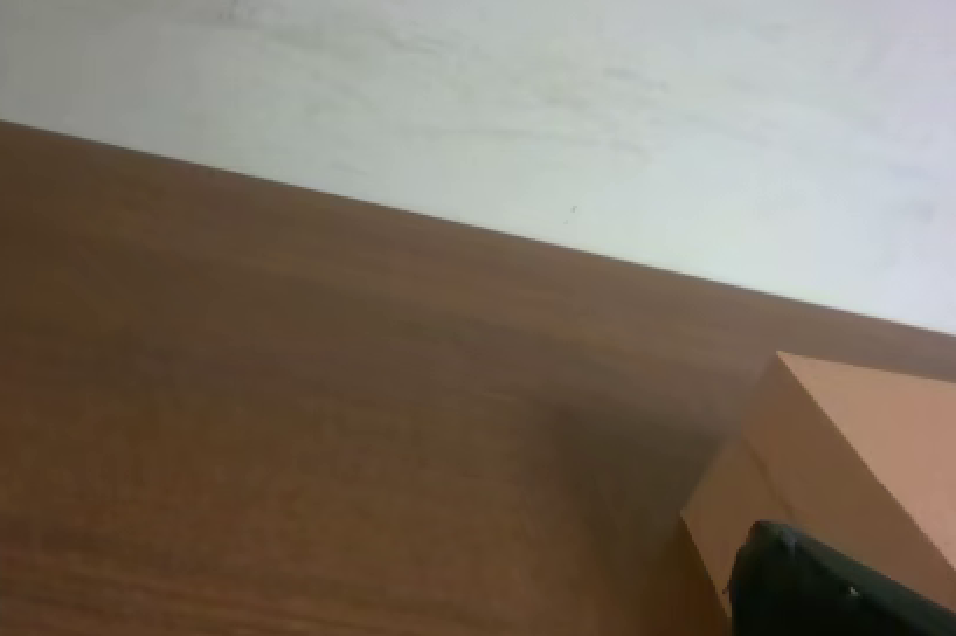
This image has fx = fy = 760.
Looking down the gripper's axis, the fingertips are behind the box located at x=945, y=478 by 0.138 m.
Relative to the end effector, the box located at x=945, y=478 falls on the right.
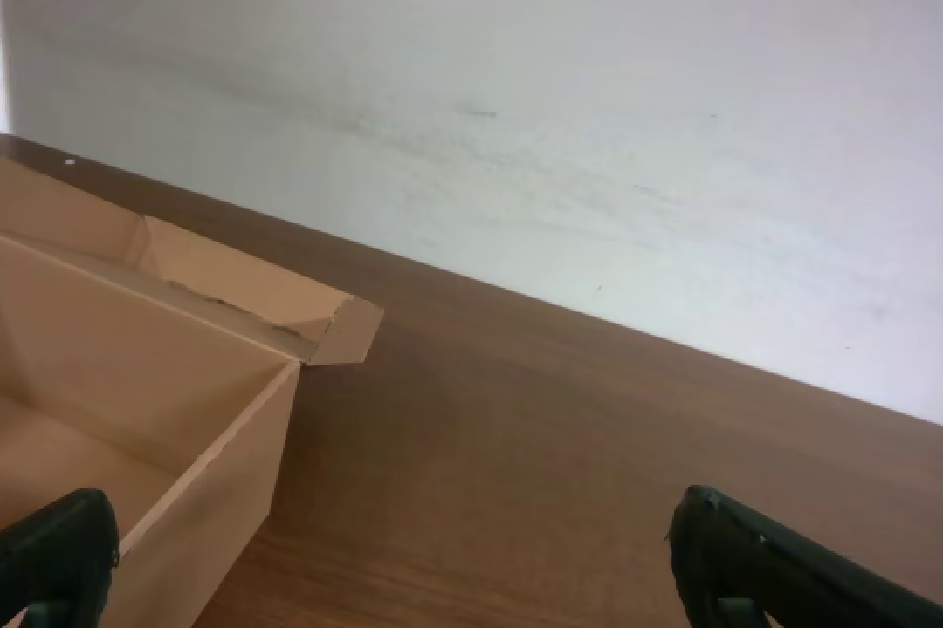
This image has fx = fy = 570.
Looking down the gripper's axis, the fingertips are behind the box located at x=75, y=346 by 0.178 m.
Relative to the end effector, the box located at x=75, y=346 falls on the left.
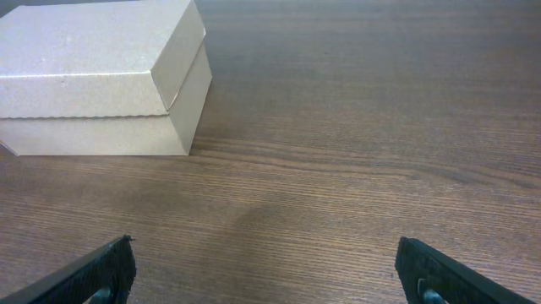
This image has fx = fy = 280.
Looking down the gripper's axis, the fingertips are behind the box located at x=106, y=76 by 0.138 m.
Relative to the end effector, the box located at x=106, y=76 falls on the left.
